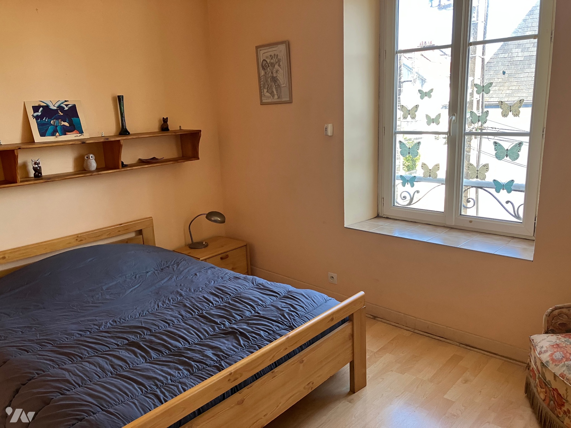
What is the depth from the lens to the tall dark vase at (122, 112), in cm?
321.1
